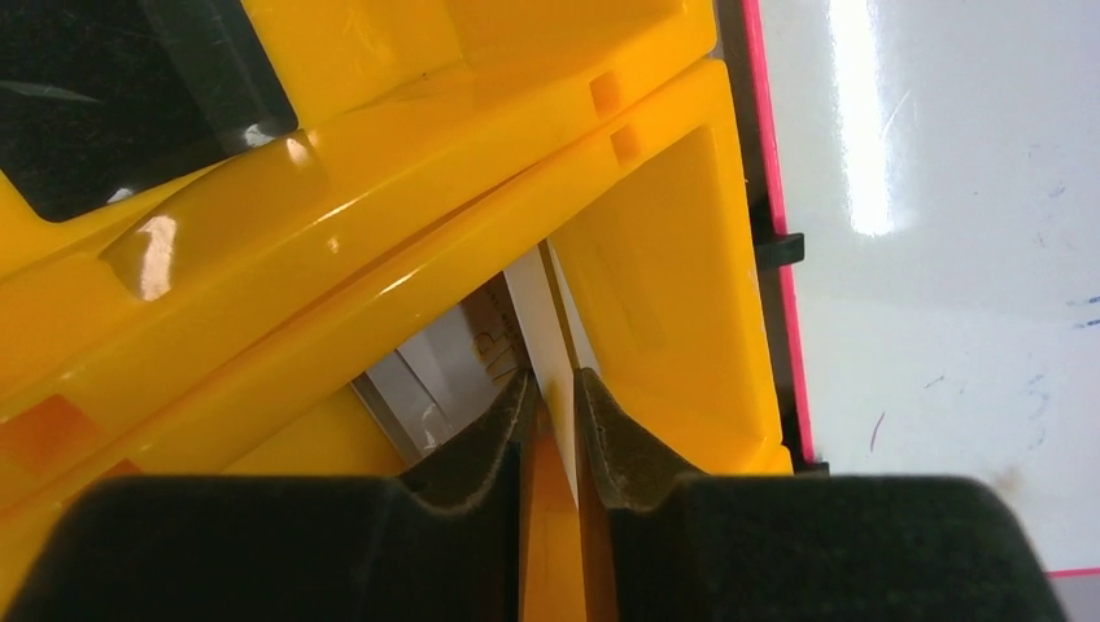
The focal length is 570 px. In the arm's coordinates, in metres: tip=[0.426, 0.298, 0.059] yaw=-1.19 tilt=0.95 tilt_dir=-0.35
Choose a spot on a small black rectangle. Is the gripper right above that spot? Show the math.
Small black rectangle: pixel (143, 93)
Going straight down, the gripper lands at: (489, 353)
Error right in the picture ≈ -0.076 m
Error up in the picture ≈ 0.069 m
Picture right, in the arm's axes = (cos(yaw), sin(yaw)) = (cos(-1.19), sin(-1.19)) = (0.372, -0.928)
Picture up, in the arm's axes = (-sin(yaw), cos(yaw)) = (0.928, 0.372)
Move = error right × picture right + error up × picture up = -0.076 × (0.372, -0.928) + 0.069 × (0.928, 0.372) = (0.036, 0.096) m
Target = tip + move = (0.426, 0.298) + (0.036, 0.096) = (0.462, 0.394) m
Distance to move = √(0.036² + 0.096²) = 0.103 m
Lined up (within 0.02 m)? 0.103 ≥ 0.02, so no
